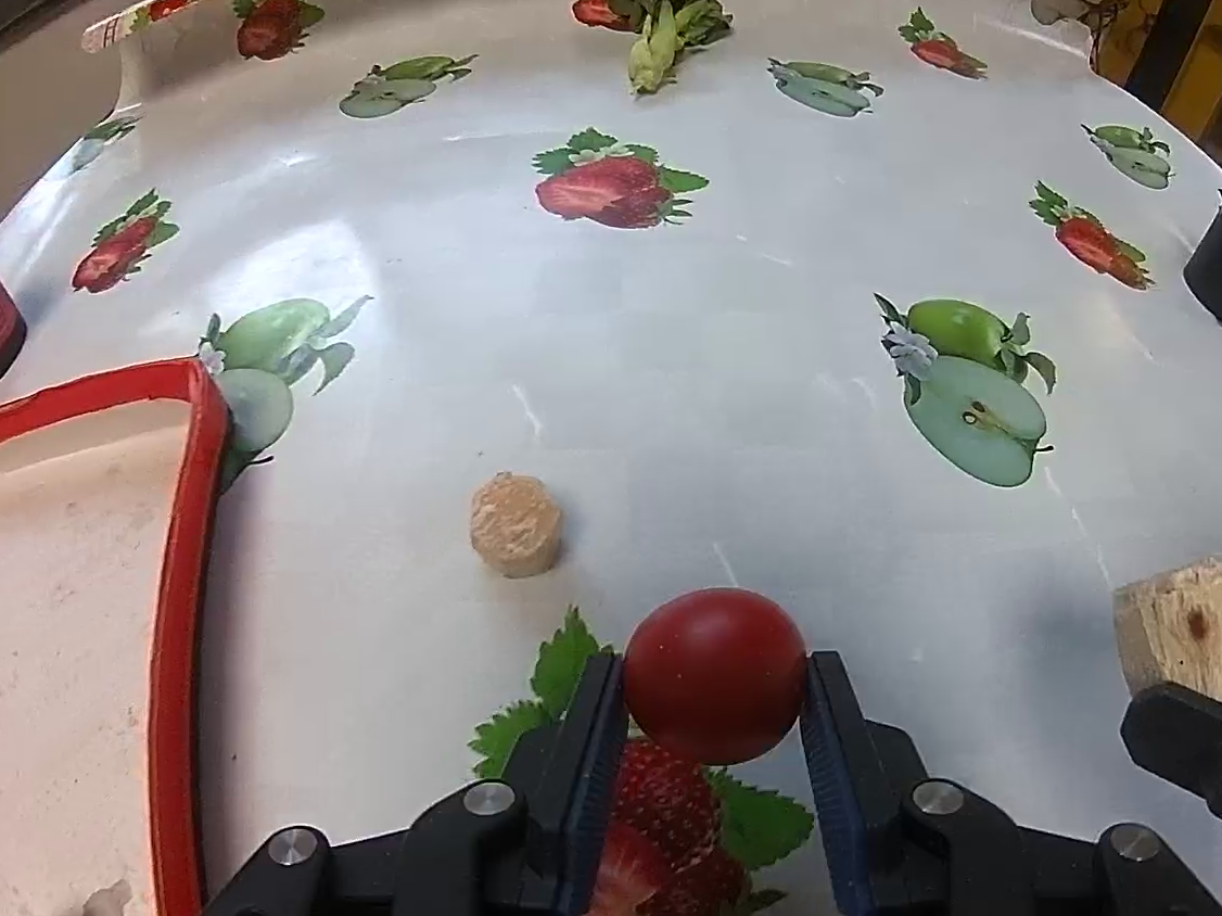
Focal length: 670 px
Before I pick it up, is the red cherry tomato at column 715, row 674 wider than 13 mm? Yes.
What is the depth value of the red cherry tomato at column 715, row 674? 109 mm.
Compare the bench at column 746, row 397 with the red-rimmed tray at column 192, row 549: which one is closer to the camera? The red-rimmed tray.
